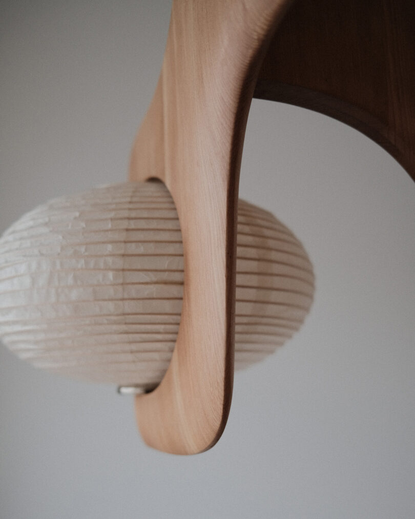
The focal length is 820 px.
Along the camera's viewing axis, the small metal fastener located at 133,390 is 777mm out.
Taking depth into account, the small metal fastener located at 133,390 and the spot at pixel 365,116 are 329mm apart.
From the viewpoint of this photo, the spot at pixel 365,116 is 716mm away.
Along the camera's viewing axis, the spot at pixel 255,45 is 522mm out.
